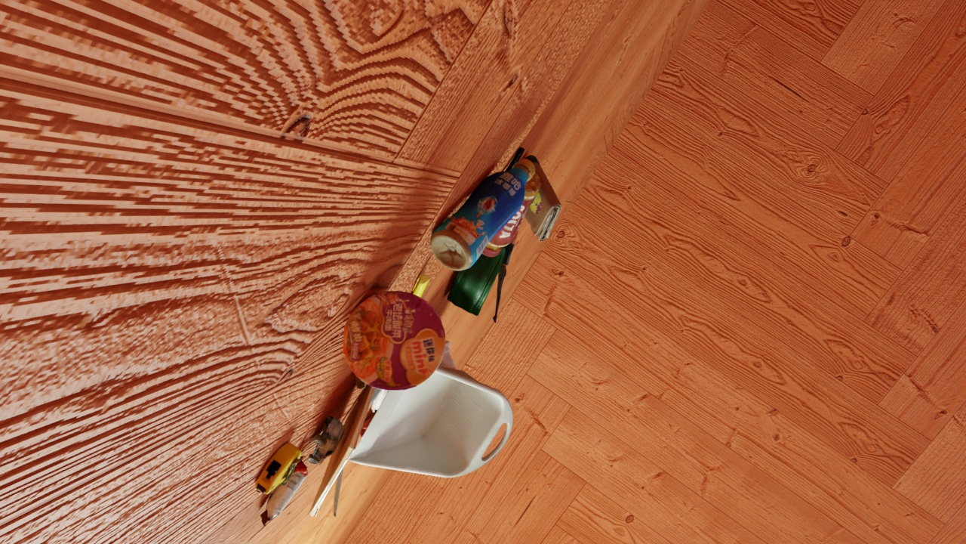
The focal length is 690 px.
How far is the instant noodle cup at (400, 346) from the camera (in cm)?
80.3
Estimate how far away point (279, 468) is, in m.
0.847
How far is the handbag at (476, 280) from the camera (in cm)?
127.3
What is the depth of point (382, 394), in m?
1.309
